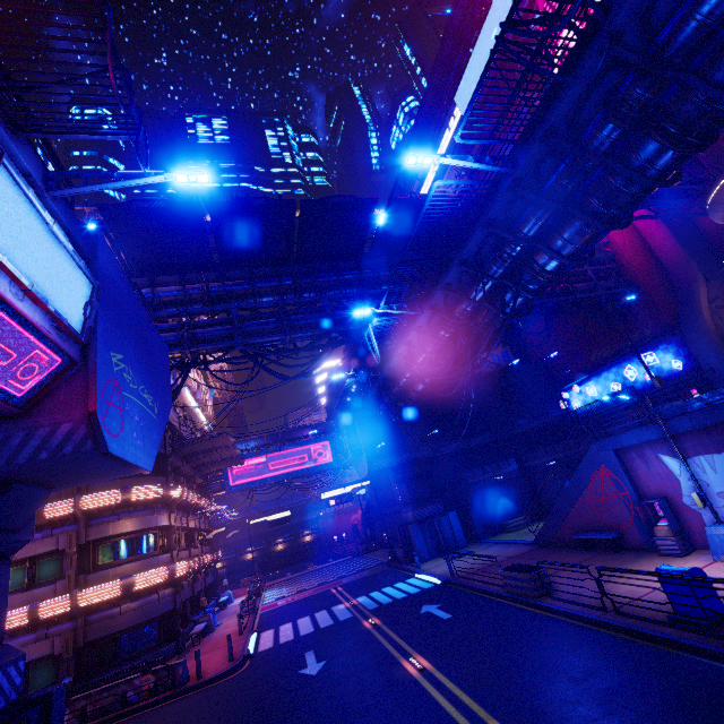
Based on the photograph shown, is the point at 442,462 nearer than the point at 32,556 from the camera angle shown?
No

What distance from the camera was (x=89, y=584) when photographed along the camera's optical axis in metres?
19.0

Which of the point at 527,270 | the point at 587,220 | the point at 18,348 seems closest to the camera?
the point at 18,348

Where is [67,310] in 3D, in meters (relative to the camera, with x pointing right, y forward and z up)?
(-6.06, 7.44, 1.06)

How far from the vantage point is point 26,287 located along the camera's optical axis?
6.17 m

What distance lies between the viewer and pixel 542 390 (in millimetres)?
35219

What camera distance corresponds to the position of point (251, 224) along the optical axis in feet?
60.3

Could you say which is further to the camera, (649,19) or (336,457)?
(336,457)

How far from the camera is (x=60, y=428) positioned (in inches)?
312

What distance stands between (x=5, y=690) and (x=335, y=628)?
1305 cm

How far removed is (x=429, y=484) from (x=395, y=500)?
58.3 ft

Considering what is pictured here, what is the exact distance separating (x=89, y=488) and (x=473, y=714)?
2209 centimetres

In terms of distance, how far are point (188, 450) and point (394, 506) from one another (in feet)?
91.3

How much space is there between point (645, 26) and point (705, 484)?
14.4m

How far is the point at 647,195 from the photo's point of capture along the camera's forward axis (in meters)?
9.95

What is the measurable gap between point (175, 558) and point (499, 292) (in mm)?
24436

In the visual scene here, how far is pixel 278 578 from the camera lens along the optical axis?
44.6 m

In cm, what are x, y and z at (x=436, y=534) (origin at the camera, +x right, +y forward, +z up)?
(569, 2778, -1324)

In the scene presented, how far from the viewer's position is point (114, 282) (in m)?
10.7

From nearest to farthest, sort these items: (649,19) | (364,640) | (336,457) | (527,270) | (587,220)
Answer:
(649,19)
(587,220)
(527,270)
(364,640)
(336,457)

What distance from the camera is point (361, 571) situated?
31984mm

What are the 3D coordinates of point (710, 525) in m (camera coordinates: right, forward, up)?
(12.02, 12.47, -5.63)

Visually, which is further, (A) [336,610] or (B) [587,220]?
(A) [336,610]
